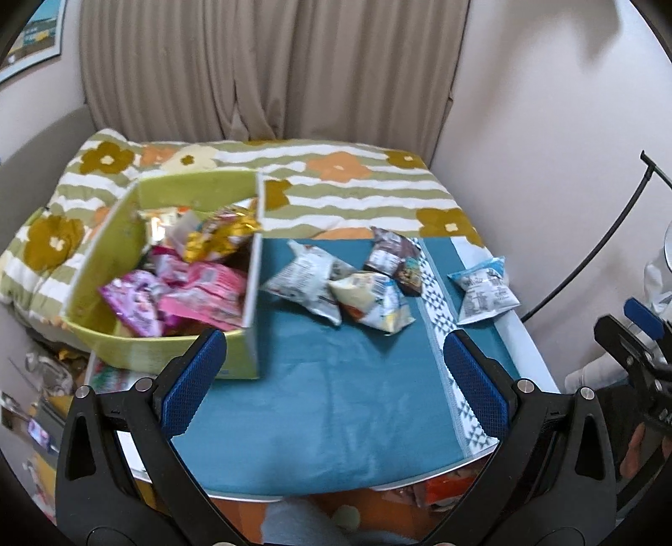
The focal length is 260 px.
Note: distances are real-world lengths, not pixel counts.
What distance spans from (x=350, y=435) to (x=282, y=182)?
87.3 cm

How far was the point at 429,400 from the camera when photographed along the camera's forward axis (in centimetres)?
28.4

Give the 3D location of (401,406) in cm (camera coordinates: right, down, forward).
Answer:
(8.2, 18.1, 27.7)

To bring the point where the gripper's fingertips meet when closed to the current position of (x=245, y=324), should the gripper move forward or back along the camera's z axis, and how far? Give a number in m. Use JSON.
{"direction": "forward", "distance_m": 0.078}

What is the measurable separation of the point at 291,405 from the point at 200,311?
5.91 inches

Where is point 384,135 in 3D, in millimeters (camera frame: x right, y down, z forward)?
(275, -715, 1325)

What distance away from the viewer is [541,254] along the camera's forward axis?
2.180ft

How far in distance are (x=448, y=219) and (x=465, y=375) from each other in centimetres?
90.4

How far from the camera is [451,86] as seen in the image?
1.05 meters

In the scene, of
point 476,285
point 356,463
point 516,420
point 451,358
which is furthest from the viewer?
point 476,285

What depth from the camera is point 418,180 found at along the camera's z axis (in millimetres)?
1064

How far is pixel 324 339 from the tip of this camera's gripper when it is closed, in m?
0.21

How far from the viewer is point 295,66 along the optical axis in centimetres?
100.0

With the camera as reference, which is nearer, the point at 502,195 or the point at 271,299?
the point at 271,299

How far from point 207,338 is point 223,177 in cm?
37.1

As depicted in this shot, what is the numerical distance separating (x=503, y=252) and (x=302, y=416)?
924 millimetres

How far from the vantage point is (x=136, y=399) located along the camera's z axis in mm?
53

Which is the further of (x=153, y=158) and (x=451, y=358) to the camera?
(x=153, y=158)

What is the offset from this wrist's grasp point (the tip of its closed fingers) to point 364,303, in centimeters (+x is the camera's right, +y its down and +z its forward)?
(3.5, 1.7, 18.0)

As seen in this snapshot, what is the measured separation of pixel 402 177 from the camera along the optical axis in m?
1.06

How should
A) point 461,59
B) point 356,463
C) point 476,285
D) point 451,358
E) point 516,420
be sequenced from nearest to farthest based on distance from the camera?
point 516,420
point 451,358
point 356,463
point 476,285
point 461,59

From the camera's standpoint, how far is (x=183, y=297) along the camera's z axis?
0.836 feet

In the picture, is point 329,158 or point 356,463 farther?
point 329,158

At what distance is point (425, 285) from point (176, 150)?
1220 millimetres

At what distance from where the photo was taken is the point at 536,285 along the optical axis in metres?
0.68

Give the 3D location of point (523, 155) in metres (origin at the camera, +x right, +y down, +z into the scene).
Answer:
(0.688, -0.389, 0.707)

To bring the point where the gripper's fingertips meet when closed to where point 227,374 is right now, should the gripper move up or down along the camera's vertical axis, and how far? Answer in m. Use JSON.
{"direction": "down", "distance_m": 0.097}
